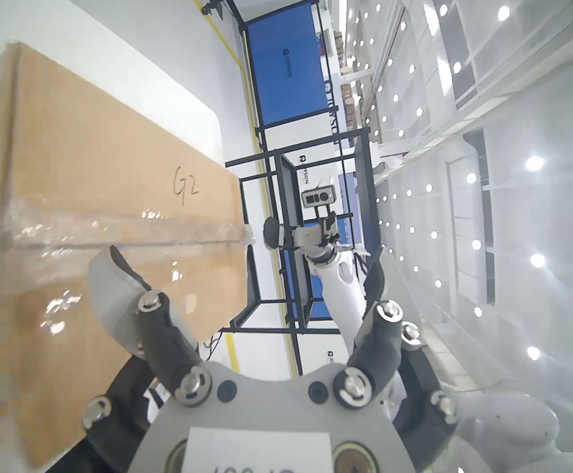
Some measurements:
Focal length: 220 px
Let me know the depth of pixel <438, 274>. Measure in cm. It's roughly 452.8 cm from the lens.
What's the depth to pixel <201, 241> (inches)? 10.4 in from the camera.
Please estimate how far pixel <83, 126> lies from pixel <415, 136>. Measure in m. About 5.457 m, straight-line.
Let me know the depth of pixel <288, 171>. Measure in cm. Roughly 100.1 cm from the viewpoint.
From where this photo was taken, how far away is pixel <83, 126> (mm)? Estimated at 137 mm.
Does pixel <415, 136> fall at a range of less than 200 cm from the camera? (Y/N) N
